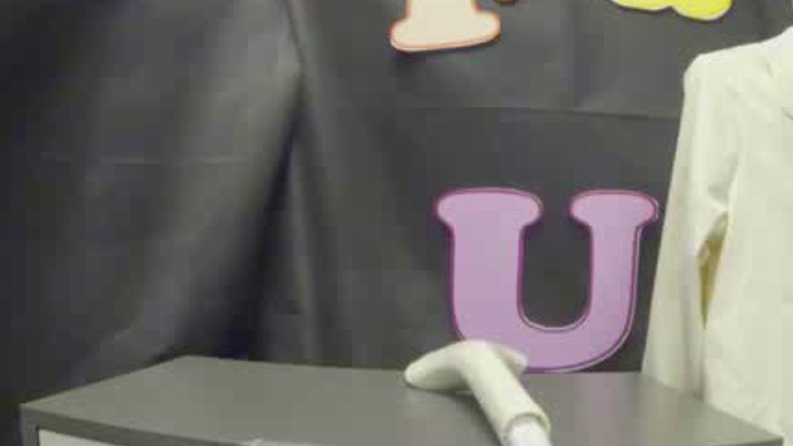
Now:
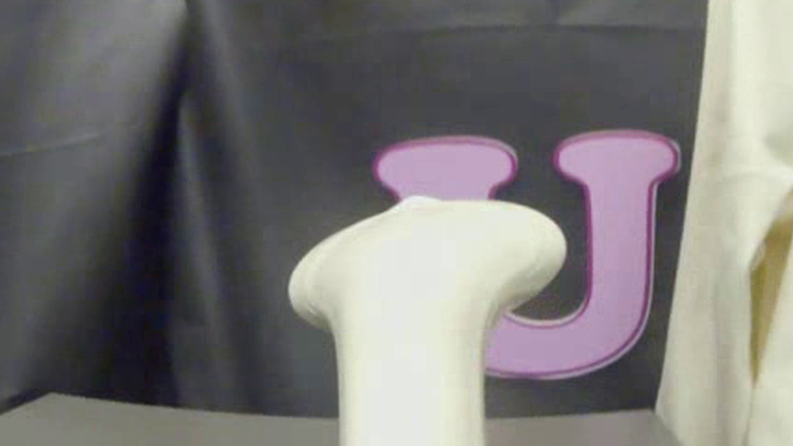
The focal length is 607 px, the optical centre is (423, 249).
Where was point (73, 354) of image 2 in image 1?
[204, 327]
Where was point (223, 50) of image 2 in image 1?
[320, 103]
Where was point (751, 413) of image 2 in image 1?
[703, 345]
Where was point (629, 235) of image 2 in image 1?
[619, 264]
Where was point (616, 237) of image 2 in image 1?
[610, 265]
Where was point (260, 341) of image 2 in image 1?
[338, 332]
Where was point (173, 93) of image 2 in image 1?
[288, 135]
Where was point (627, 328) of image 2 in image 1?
[617, 332]
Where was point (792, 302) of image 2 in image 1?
[723, 282]
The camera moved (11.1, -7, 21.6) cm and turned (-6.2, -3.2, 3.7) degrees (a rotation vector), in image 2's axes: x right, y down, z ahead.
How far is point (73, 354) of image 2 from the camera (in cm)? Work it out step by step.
Match in image 1: (204, 327)
Lens distortion: too large to triangulate
Depth ≈ 50.5 cm
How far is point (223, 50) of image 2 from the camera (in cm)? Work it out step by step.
Match in image 1: (320, 103)
Lens distortion: too large to triangulate
Depth ≈ 64.1 cm
